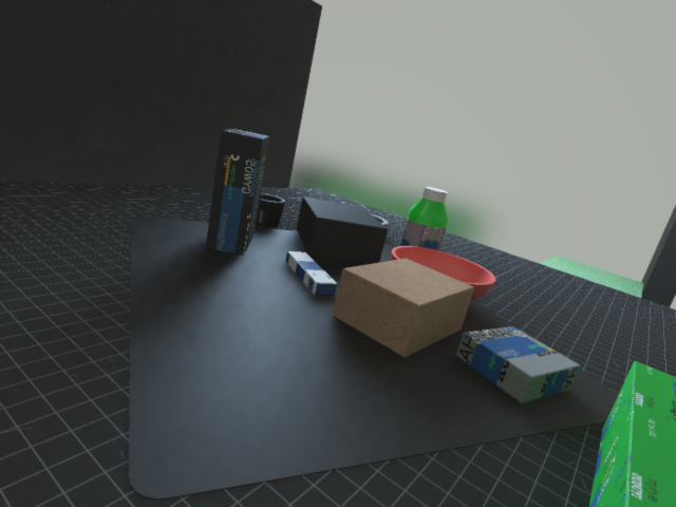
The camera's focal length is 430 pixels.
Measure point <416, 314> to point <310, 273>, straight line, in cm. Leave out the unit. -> 14.3
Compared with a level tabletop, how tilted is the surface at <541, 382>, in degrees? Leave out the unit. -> 90
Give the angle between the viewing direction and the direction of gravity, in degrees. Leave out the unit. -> 74
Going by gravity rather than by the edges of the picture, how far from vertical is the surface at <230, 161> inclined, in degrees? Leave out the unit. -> 0
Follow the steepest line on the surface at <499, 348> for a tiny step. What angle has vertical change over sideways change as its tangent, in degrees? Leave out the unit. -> 1
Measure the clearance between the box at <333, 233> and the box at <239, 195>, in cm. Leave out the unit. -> 6.7
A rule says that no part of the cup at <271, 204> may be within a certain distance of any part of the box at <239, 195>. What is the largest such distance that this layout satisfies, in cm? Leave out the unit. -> 6.6
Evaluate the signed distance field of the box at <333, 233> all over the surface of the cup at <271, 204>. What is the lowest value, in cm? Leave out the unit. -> 2.4
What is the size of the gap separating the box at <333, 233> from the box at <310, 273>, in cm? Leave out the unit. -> 2.9
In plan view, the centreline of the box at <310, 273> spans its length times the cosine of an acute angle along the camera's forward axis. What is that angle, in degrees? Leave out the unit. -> 28
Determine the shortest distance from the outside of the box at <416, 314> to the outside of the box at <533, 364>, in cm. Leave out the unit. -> 2.2
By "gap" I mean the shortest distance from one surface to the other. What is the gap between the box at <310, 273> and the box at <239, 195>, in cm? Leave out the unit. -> 4.6
